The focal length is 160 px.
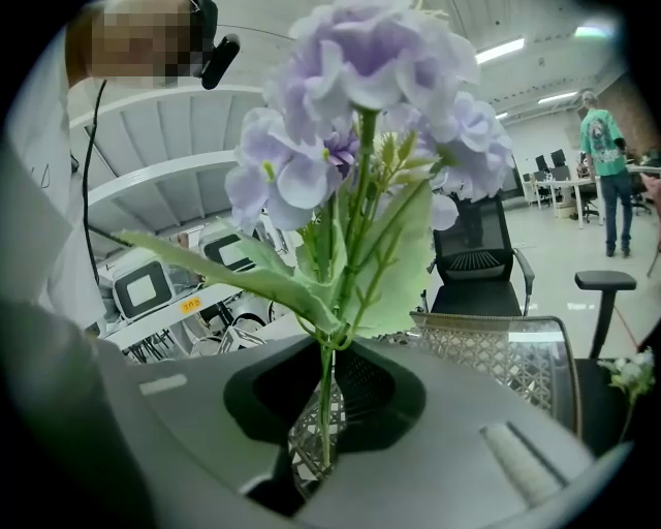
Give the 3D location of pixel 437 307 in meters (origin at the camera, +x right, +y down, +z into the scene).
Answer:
(0.628, 0.278, 0.806)

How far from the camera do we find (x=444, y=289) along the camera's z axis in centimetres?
91.6

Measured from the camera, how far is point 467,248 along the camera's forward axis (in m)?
0.797

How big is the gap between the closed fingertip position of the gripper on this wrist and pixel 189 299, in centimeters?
45.1

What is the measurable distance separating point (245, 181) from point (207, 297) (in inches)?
17.03

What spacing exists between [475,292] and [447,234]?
40.7 cm

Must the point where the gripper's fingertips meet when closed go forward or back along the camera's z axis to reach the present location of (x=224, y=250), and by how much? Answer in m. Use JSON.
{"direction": "forward", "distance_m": 0.458}

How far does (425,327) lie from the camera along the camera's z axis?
0.475 m

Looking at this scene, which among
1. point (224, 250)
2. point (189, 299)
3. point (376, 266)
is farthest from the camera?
point (224, 250)

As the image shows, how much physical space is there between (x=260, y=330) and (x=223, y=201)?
0.838 meters

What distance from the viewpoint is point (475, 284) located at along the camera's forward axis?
31.16 inches

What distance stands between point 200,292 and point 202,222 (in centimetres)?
70.0

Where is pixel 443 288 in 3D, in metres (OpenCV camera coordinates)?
(0.770, 0.193, 0.933)

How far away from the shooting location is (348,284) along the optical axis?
3.49 inches

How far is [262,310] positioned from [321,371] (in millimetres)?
1320

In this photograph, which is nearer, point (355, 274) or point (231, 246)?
point (355, 274)

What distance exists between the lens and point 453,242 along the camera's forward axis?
850 mm

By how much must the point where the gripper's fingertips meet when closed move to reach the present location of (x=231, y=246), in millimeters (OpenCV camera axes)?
(-407, -112, 477)

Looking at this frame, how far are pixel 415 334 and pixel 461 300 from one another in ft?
1.831

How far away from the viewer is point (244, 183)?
0.075 meters

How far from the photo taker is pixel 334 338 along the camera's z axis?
94mm

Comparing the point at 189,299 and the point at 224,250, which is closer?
the point at 189,299

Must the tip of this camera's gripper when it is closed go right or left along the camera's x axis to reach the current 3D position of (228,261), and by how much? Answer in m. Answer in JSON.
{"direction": "left", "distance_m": 0.409}

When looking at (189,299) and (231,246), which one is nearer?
(189,299)

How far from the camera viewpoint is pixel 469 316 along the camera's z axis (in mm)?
395

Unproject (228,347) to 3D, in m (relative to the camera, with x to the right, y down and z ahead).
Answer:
(-0.131, 0.111, 0.164)

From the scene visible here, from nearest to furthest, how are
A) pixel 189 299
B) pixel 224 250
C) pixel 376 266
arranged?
pixel 376 266 → pixel 189 299 → pixel 224 250
